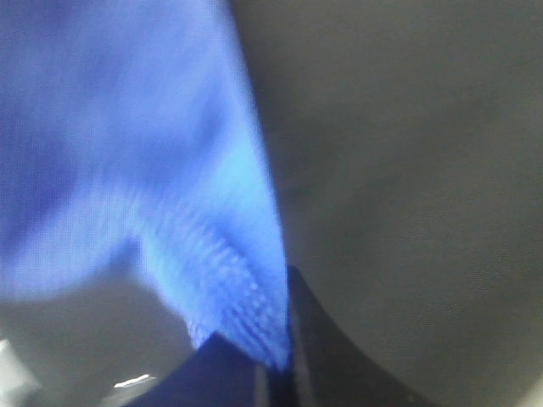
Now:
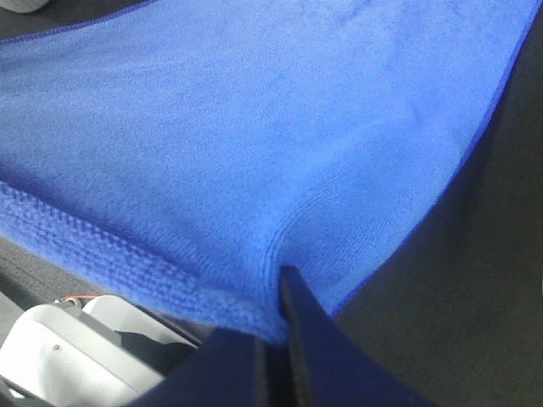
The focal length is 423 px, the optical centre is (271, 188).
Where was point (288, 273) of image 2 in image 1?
on the gripper
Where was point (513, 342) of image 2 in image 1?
out of view
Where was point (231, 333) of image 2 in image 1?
on the gripper
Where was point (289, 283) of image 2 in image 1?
on the gripper
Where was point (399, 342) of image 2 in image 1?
out of view
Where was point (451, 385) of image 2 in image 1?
out of view
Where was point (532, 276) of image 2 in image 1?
out of view
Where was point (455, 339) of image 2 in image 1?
out of view
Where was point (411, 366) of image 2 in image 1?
out of view
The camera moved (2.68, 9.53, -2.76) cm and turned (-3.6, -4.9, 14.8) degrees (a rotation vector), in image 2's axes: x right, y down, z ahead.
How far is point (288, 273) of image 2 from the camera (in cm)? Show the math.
In image 1: it moves with the camera, so can't triangulate
Depth ≈ 11.2 cm
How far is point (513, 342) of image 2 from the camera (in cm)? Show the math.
In image 1: out of view, so can't triangulate
Depth ≈ 37.9 cm
